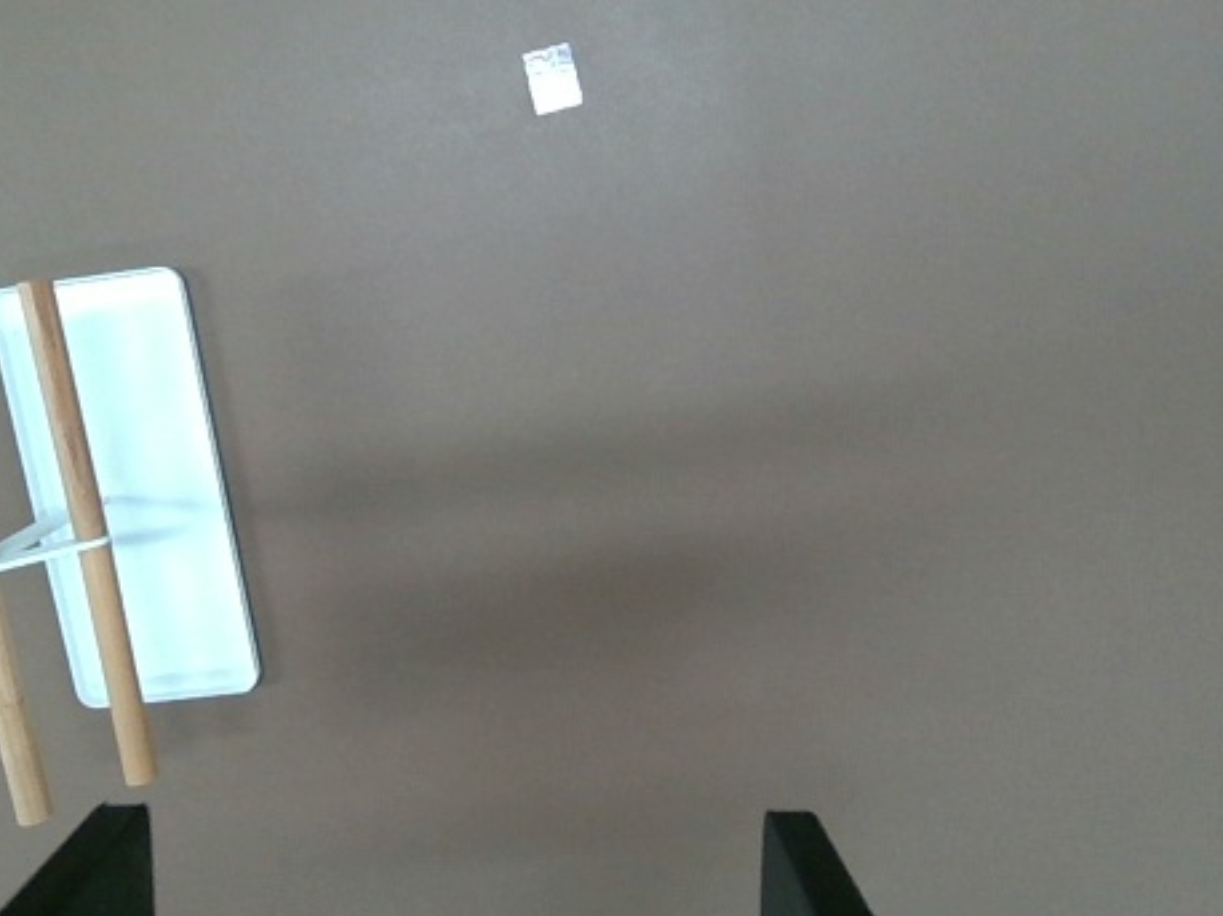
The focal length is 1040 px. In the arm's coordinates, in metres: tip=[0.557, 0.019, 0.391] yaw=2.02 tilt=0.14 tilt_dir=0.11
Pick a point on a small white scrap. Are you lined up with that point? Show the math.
Small white scrap: at (551, 68)
Where the gripper would land: (542, 387)
Error right in the picture: about 0.008 m
Error up in the picture: about 0.164 m
Picture right, in the arm's axes = (cos(yaw), sin(yaw)) = (cos(2.02), sin(2.02)) = (-0.434, 0.901)
Picture up, in the arm's axes = (-sin(yaw), cos(yaw)) = (-0.901, -0.434)
Move = error right * picture right + error up * picture up = 0.008 * (-0.434, 0.901) + 0.164 * (-0.901, -0.434) = (-0.151, -0.064) m
Target = tip + move = (0.557, 0.019) + (-0.151, -0.064) = (0.406, -0.045) m
Distance to move = sqrt((-0.151)^2 + (-0.064)^2) = 0.164 m
Lined up (within 0.02 m)? 0.164 >= 0.02, so no
